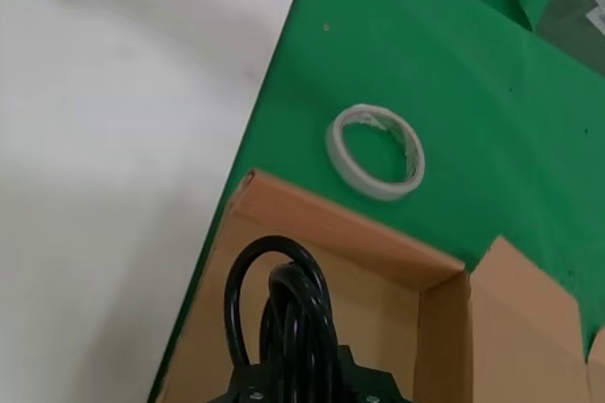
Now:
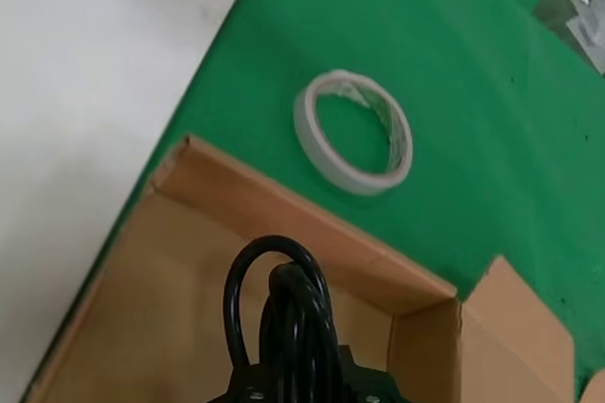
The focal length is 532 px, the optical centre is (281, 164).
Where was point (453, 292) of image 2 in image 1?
[462, 266]
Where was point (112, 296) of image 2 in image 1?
[212, 288]
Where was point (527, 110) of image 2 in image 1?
[526, 114]
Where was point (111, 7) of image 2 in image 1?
[183, 80]
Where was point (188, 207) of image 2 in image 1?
[256, 221]
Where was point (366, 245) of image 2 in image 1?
[390, 236]
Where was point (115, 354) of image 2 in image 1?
[219, 327]
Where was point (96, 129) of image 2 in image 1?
[185, 171]
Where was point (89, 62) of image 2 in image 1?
[174, 123]
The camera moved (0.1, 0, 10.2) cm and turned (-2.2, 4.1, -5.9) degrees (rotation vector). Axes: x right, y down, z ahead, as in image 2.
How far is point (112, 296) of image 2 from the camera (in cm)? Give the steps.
Same point in image 1: (212, 288)
Lens distortion: small
Corrected for the turn = (212, 288) rotated by (2.2, -4.1, 5.9) degrees = (162, 258)
Disparity in x = 162 − 112 = 50 px
Pixels from centre = 162 − 281 = -119 px
Depth = (focal length × move right − pixels from centre × move ahead) / disparity = (532 × 0.1 − (-119) × 10.2) / 50 = (53.2 − (-1213.8)) / 50 = 1267 / 50 = 25.3 cm
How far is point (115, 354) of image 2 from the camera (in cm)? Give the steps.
Same point in image 1: (219, 327)
Lens distortion: small
Corrected for the turn = (219, 327) rotated by (2.2, -4.1, 5.9) degrees = (165, 298)
Disparity in y = 298 − 354 = -56 px
Pixels from centre = 298 − 164 = 134 px
Depth = (focal length × move down − pixels from centre × move ahead) / disparity = (532 × 0 − 134 × 10.2) / (-56) = (0 − 1366.8) / (-56) = -1366.8 / (-56) = 24.4 cm
